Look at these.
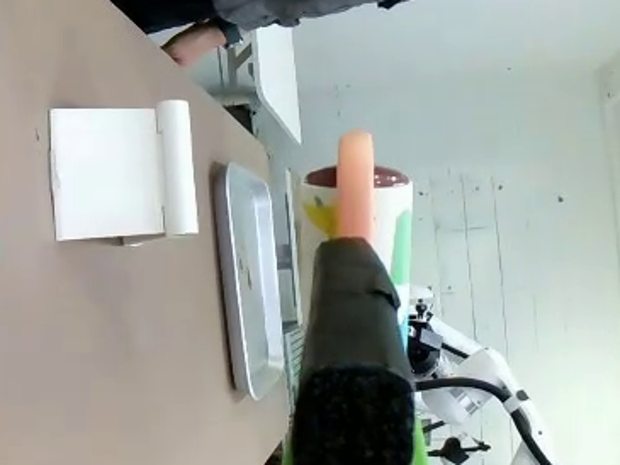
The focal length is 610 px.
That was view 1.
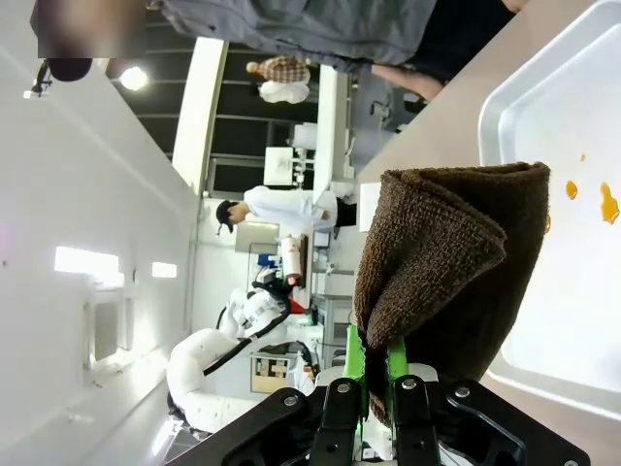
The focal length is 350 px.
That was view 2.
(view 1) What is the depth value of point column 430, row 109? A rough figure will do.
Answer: The camera is 402 centimeters from point column 430, row 109.
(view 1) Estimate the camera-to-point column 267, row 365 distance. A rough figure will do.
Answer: Maybe 108 centimeters.
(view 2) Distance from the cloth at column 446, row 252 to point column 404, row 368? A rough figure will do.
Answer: Just about 4 centimeters.
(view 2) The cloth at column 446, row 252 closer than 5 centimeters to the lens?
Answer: No.
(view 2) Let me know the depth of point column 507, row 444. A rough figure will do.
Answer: About 7 centimeters.
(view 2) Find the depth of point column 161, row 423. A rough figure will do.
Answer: It's 386 centimeters away.
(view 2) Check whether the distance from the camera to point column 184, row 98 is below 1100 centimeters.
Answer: Yes.
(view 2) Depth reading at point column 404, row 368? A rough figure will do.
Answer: About 11 centimeters.
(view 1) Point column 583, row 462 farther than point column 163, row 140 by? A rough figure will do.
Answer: Just about 332 centimeters.
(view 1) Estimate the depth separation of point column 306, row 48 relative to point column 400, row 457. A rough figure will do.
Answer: Something like 367 centimeters.
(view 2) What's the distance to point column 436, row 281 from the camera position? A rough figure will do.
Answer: Close to 11 centimeters.
